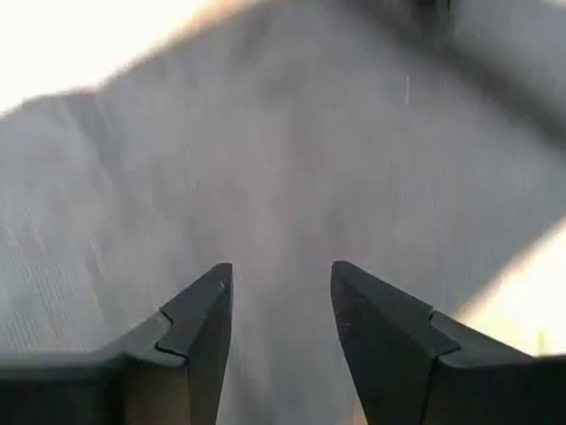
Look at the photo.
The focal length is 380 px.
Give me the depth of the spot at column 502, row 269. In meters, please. 0.159
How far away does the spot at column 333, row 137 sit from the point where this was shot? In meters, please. 0.198
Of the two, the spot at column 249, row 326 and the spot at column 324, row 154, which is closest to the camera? spot at column 249, row 326
